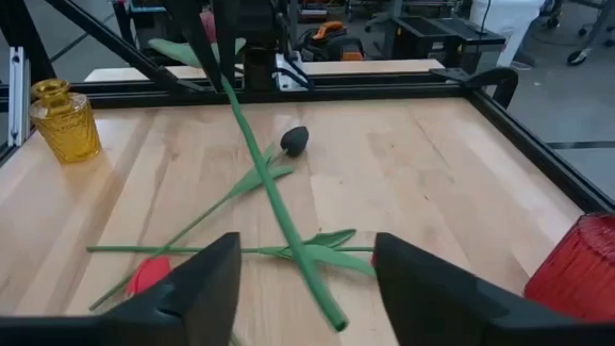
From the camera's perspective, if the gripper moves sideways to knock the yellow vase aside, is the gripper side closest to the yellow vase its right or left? left
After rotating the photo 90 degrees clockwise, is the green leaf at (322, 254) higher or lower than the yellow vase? lower
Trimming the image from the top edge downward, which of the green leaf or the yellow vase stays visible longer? the green leaf
